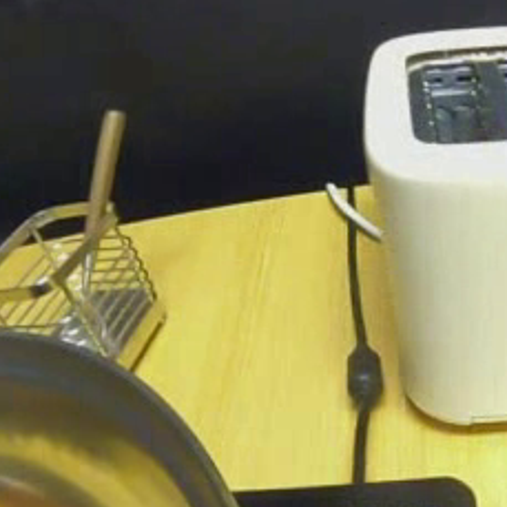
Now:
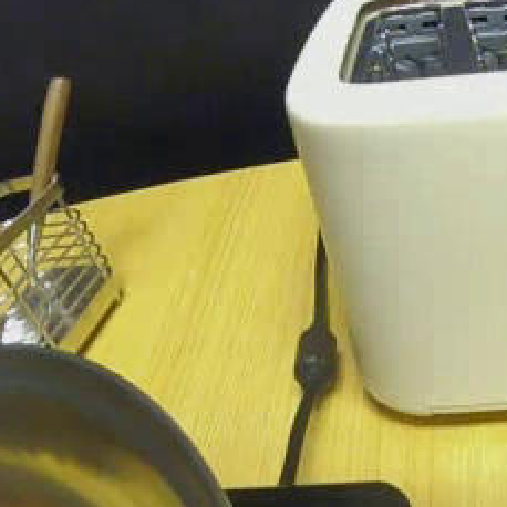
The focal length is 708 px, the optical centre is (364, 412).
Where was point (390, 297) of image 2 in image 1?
[435, 321]
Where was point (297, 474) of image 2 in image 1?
[356, 479]
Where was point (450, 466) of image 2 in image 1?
[486, 469]
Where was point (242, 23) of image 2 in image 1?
[266, 59]
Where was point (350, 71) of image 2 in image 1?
[418, 130]
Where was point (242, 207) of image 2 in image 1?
[272, 234]
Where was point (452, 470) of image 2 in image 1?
[488, 473]
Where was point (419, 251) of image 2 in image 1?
[479, 285]
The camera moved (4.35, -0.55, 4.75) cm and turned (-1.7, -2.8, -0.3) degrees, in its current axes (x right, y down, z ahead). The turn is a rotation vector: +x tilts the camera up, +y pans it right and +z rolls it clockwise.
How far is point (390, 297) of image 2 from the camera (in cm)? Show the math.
Same point in image 1: (435, 321)
Lens distortion: too large to triangulate
Depth by eye ~ 25.9 cm
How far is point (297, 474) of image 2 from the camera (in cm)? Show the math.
Same point in image 1: (356, 479)
Lens distortion: too large to triangulate
Depth by eye ~ 31.0 cm
